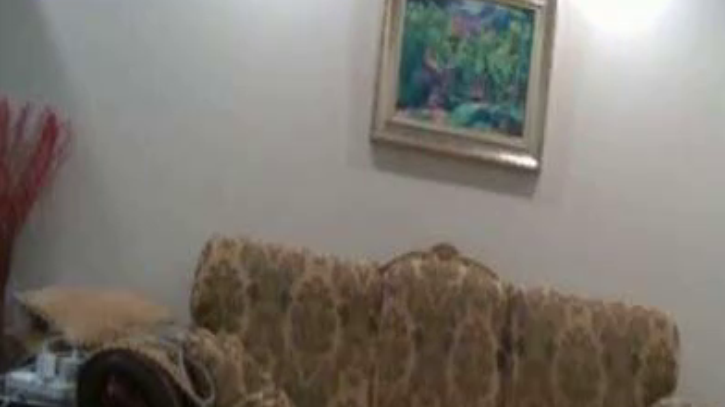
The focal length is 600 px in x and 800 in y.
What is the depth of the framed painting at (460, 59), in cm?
277.2
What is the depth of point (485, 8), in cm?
279.2
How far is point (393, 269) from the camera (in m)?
2.559
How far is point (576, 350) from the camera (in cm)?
253.3
